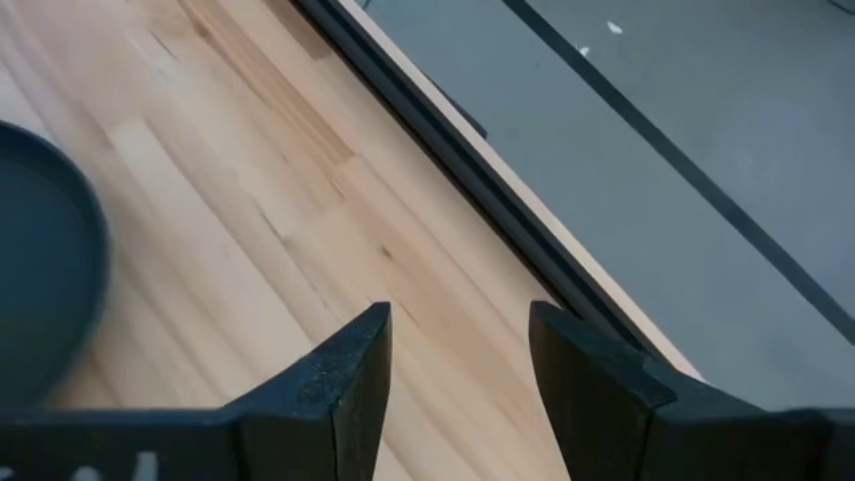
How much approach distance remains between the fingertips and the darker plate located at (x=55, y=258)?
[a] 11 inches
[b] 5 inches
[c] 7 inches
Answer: b
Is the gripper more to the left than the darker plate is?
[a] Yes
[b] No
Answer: b
